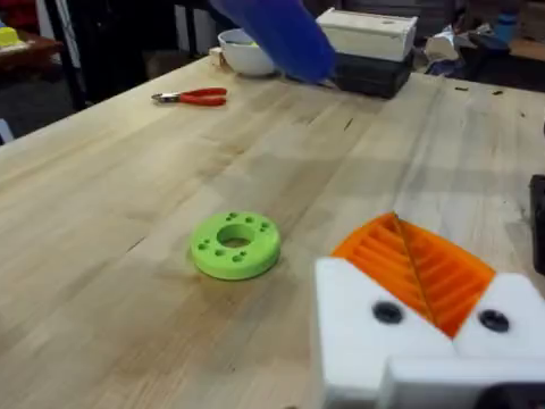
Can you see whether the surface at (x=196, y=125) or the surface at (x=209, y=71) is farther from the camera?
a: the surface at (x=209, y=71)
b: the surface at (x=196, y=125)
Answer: a
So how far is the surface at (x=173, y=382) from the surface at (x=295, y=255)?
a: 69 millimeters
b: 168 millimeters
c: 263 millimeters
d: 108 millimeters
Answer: b
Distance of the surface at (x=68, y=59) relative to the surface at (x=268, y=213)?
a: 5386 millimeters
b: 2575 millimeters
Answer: b
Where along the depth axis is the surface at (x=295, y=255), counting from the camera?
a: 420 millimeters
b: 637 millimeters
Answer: a
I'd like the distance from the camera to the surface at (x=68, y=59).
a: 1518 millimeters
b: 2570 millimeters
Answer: b
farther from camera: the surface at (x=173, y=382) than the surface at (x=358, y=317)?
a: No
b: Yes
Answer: b
